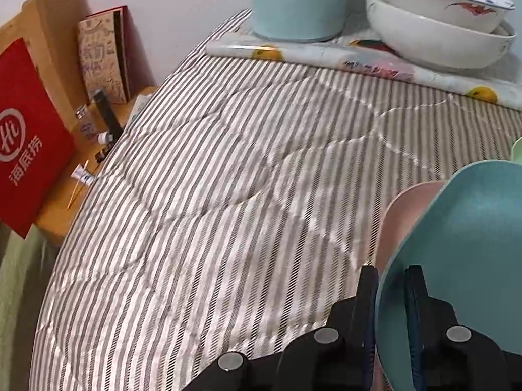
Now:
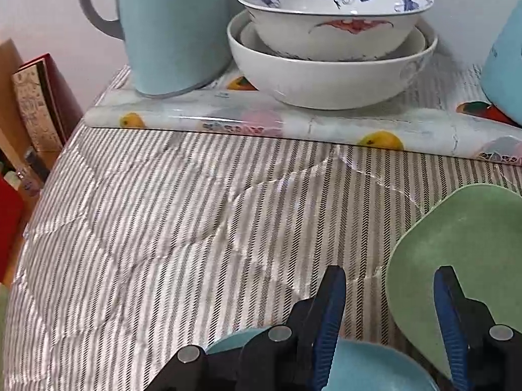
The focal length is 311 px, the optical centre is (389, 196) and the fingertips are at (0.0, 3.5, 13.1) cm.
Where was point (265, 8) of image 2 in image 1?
out of view
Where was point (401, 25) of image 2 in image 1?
[497, 17]
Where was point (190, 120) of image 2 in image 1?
[332, 57]
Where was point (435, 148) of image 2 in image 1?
[517, 105]
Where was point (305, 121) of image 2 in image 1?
[430, 72]
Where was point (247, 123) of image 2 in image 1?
[384, 66]
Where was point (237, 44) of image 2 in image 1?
[381, 3]
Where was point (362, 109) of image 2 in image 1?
[465, 71]
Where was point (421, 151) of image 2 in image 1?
[508, 107]
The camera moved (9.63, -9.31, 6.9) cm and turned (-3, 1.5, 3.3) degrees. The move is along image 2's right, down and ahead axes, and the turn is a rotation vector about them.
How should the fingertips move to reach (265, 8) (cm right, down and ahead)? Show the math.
Same point in image 1: out of view, so can't triangulate
Depth by eye ≈ 17.7 cm
Right of the camera ≈ -8.8 cm
Down from the camera ≈ -13.2 cm
Offset = (right, down, depth) - fingertips = (-8.8, -13.2, 17.7) - (0.0, 3.5, 13.1) = (-8.8, -16.7, 4.6) cm
Between the fingers? no
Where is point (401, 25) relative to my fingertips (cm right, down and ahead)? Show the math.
Same point in image 1: (497, 17)
Lens distortion: too large to triangulate
Depth by eye ≈ 21.6 cm
Right of the camera ≈ 0.9 cm
Down from the camera ≈ -13.4 cm
Offset = (right, down, depth) - fingertips = (0.9, -13.4, 21.6) - (0.0, 3.5, 13.1) = (0.9, -16.9, 8.5) cm
Between the fingers? no
